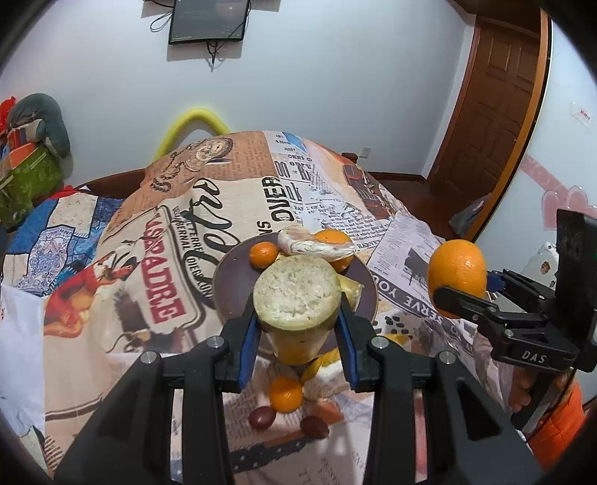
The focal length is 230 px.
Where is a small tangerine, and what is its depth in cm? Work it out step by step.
Position in the image: (264, 254)
Edges: (249, 255), (277, 255)
Apparent size = 277 − 249 = 28 px
Real size ≈ 3.5 cm
Distance = focal length × real size ÷ apparent size = 230 × 3.5 ÷ 28 = 28.8 cm
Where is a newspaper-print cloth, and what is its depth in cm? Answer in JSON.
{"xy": [179, 231], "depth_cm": 29.6}
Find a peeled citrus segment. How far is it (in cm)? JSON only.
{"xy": [313, 244], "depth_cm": 24.2}
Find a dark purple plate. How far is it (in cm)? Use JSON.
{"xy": [233, 287], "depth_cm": 25.2}
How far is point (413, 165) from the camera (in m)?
2.01
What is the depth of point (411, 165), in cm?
200.7
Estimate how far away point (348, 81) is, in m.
1.24
